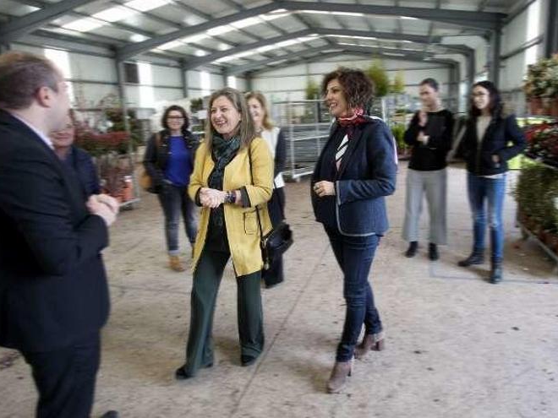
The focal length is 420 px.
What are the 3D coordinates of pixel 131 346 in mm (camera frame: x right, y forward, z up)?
(-910, 2673, -855)

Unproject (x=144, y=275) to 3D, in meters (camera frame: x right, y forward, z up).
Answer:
(-1.19, 3.85, -0.60)

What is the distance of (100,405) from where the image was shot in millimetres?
2134

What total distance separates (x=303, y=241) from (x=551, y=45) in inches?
252

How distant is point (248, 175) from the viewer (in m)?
2.14

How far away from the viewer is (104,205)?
1.39m

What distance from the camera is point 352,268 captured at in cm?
199

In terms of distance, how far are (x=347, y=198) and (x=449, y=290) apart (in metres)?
1.72

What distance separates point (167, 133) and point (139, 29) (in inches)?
419

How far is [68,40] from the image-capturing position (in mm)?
12122

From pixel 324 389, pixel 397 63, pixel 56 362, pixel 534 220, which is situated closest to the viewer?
pixel 56 362

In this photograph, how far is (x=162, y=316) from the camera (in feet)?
9.98

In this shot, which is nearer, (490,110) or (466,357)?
(466,357)

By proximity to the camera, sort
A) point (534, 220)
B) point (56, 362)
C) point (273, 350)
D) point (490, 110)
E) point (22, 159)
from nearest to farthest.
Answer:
point (22, 159), point (56, 362), point (273, 350), point (490, 110), point (534, 220)

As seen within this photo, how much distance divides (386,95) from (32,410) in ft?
33.7

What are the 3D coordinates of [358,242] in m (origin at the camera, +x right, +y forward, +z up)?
(0.37, 1.96, -0.16)

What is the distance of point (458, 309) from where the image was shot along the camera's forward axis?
2823 millimetres

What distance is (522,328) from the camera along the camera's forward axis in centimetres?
254

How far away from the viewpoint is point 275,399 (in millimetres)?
2071

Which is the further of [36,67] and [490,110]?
[490,110]

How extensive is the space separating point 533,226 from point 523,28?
24.4 ft

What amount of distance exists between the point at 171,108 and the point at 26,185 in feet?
8.67

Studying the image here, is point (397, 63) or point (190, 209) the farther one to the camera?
point (397, 63)
